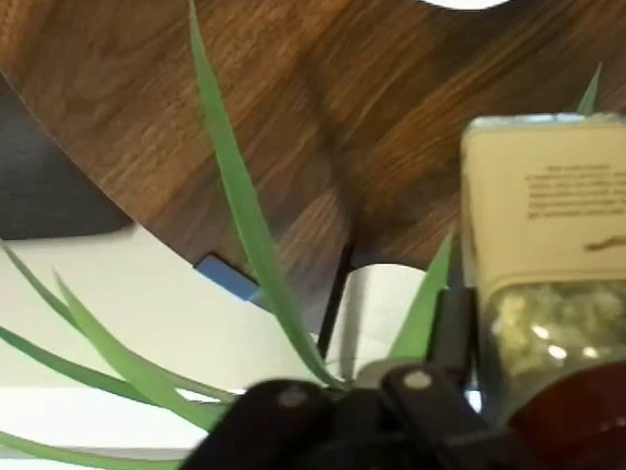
The camera depth at the spot at (259, 409) is 116 millimeters.
The distance from the camera to the spot at (450, 233) is 558 millimeters.
The camera depth at the spot at (256, 93) is 518 millimeters.
For the salt shaker seen at (587, 206) versus the spot at (148, 261), the deeper object is the spot at (148, 261).
